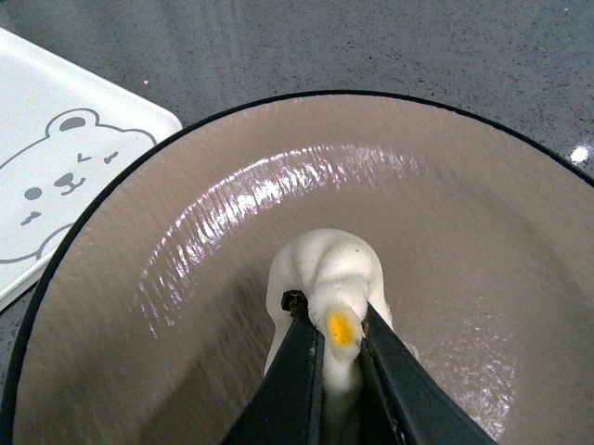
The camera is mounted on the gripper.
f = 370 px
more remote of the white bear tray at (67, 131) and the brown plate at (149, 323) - the white bear tray
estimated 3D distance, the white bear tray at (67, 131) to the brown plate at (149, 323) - 18.9cm
